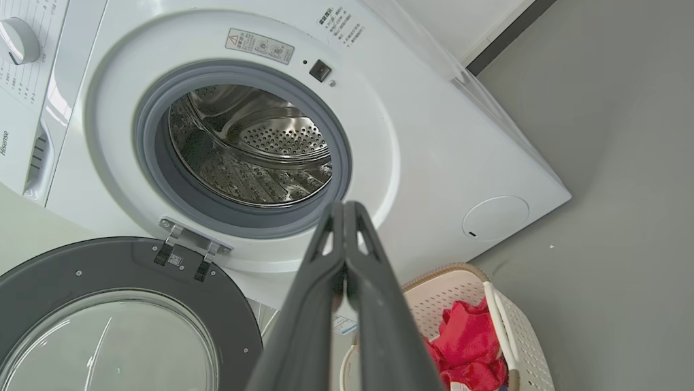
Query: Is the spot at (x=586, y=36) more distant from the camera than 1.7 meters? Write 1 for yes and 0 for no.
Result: 0
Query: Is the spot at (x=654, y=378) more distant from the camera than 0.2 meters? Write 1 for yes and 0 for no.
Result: 1
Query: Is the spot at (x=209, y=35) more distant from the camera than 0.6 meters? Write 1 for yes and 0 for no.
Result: 0
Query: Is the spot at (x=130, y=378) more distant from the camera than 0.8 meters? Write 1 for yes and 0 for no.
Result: 0
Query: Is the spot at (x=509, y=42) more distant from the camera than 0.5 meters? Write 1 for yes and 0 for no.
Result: 1
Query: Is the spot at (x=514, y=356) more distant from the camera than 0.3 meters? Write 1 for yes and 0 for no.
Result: 1
